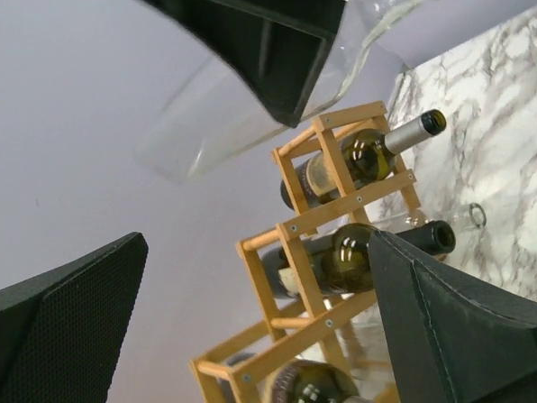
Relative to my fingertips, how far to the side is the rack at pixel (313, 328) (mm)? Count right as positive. +45
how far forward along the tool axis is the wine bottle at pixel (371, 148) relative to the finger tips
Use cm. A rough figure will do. 28
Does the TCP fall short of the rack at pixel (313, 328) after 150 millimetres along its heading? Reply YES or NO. NO
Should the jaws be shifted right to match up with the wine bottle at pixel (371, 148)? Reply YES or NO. YES
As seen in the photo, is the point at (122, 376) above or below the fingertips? below
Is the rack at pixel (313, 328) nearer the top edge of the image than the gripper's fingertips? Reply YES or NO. NO
